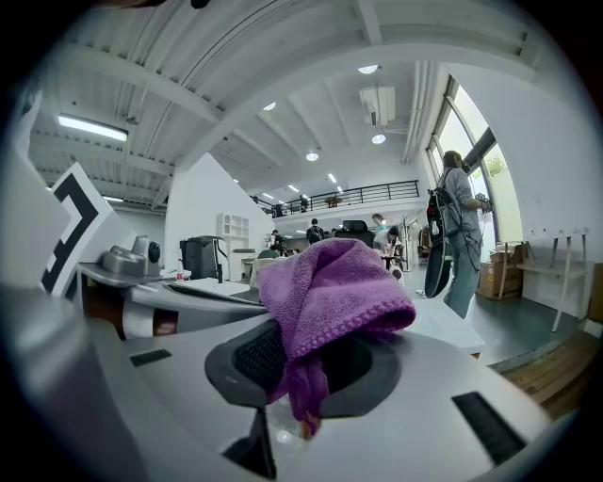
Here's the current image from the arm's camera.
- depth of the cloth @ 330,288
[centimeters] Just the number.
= 9.0
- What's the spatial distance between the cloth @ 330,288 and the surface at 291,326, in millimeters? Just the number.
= 34
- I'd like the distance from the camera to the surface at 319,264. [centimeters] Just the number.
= 10.5
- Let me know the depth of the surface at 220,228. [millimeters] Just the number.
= 3574
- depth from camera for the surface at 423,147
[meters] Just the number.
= 3.774
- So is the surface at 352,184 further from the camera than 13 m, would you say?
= no
